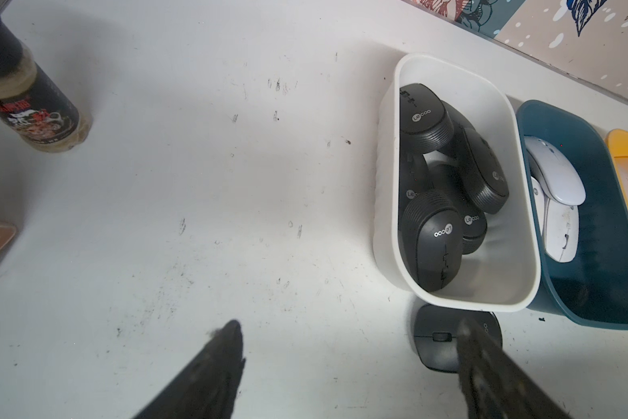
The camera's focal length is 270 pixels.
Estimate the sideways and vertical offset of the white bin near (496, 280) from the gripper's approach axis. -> Right by 15.6 centimeters / down by 13.1 centimeters
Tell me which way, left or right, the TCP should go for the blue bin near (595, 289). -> Right
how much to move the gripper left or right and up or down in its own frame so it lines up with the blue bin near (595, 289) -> Right by 31.3 centimeters / down by 18.5 centimeters
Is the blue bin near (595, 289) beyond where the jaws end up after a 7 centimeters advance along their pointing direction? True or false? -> True
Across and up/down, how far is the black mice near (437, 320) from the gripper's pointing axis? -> Right by 8.4 centimeters / down by 14.1 centimeters
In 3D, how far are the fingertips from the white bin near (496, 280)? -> Approx. 25.0 centimeters
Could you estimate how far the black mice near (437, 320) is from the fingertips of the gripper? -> Approx. 19.7 centimeters
